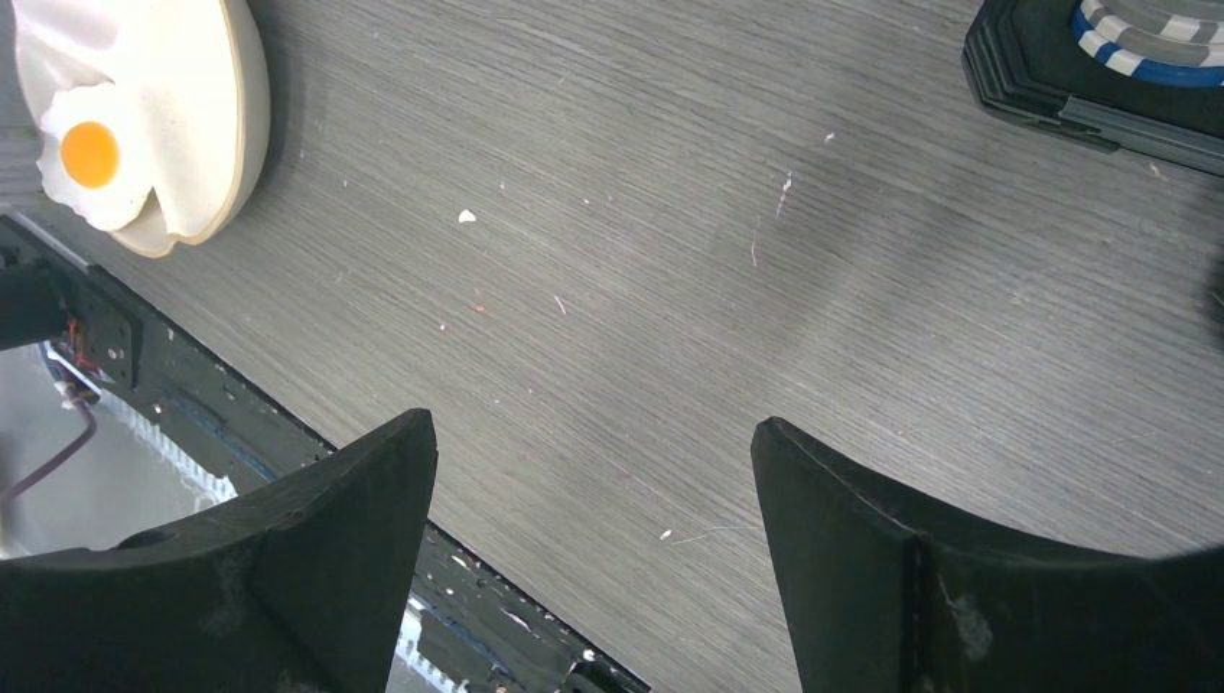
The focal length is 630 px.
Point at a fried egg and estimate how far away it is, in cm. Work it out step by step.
Position in the image: (95, 166)
Edges: (74, 88), (112, 230)
Span in pixels = √((112 − 74)² + (230 − 88)²) = 147 px
Physical span ≈ 8.7 cm
Distance from the camera = focal length × physical span / span in pixels = 630 × 8.7 / 147 = 37.3 cm
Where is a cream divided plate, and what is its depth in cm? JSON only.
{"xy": [176, 49], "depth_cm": 33.0}
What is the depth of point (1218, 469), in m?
0.202
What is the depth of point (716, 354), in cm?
27.1
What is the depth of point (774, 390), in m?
0.263
